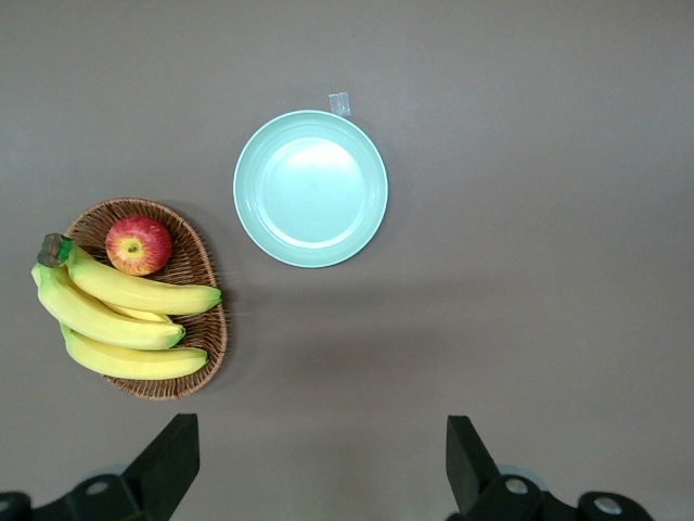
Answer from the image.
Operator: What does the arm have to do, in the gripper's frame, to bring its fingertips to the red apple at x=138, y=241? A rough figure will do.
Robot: Left: 25cm, up: 6cm, forward: 35cm
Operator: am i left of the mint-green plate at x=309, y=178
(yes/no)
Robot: No
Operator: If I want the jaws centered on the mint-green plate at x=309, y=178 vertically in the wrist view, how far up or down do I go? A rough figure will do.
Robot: Up: 14cm
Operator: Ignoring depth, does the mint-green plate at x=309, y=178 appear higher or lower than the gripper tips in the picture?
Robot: Higher
